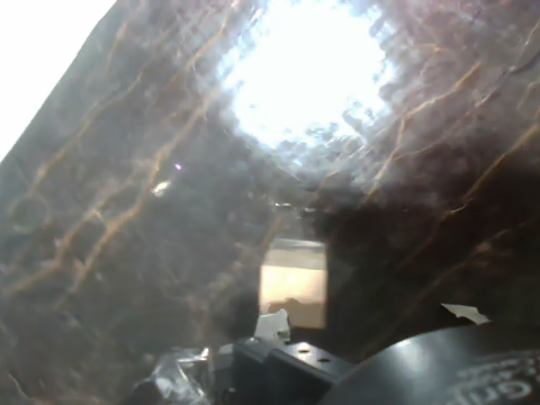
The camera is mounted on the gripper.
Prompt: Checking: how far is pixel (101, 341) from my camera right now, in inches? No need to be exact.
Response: Approximately 11 inches.

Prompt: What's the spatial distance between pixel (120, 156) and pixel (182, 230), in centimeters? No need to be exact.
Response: 5 centimeters

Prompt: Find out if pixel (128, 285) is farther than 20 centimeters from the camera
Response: yes

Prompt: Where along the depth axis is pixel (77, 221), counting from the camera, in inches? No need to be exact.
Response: Close to 11 inches.

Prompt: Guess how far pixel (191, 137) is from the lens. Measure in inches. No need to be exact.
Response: I'd say 10 inches.

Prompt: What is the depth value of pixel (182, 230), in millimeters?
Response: The depth is 267 millimeters.

